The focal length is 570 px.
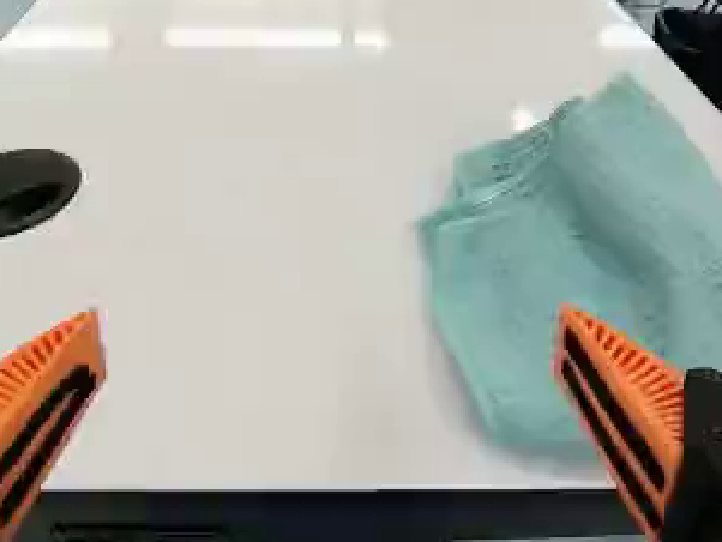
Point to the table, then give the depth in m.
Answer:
(231, 154), 0.380 m

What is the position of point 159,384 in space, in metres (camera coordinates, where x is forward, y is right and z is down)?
(0.263, -0.092, 0.051)

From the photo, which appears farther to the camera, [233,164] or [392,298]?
[233,164]

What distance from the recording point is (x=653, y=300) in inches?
10.83

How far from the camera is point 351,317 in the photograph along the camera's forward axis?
0.29m

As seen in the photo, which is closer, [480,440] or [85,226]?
[480,440]

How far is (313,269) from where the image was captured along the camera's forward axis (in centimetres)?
31.6

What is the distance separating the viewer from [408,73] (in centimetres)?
46.5

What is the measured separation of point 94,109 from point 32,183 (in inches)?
4.94

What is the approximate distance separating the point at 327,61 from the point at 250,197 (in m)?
0.18

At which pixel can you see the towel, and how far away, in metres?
[615,238], 0.282 metres

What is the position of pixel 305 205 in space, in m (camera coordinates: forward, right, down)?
(0.351, -0.034, -0.041)

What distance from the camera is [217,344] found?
0.28m

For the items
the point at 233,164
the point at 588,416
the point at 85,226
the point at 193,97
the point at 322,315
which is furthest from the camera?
the point at 193,97

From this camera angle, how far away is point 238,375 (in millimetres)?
269

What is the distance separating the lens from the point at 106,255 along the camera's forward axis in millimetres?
311

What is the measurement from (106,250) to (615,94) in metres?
0.29

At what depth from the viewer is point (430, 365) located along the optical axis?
0.912 ft

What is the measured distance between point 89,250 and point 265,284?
101 mm
